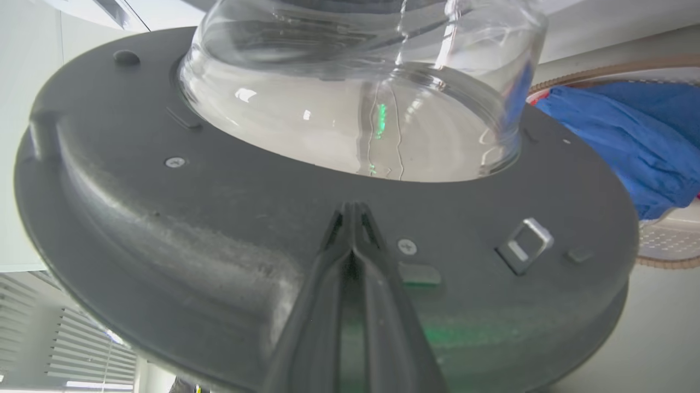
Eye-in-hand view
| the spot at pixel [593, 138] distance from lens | 375 mm |
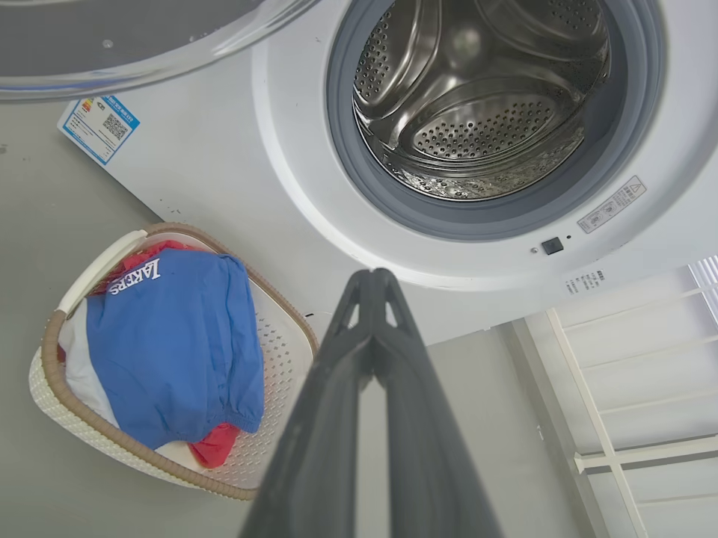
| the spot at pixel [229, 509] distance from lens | 518 mm |
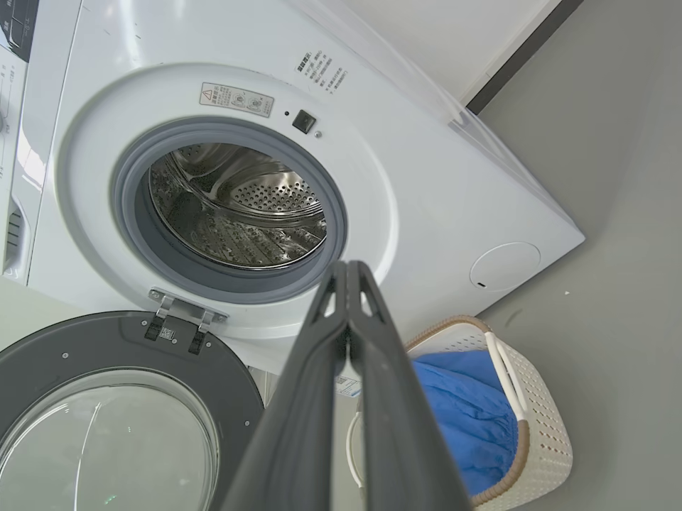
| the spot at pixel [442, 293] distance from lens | 607 mm |
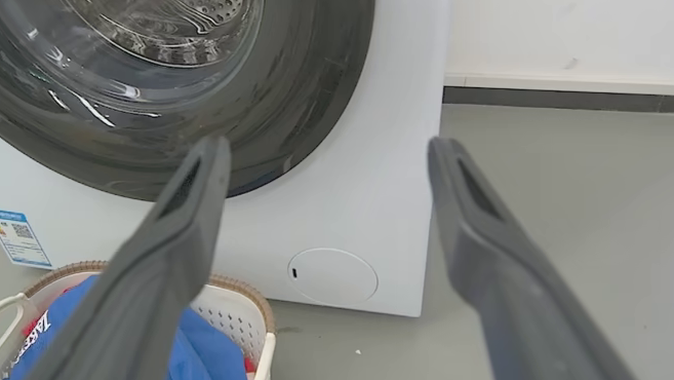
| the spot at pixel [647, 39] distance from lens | 989 mm |
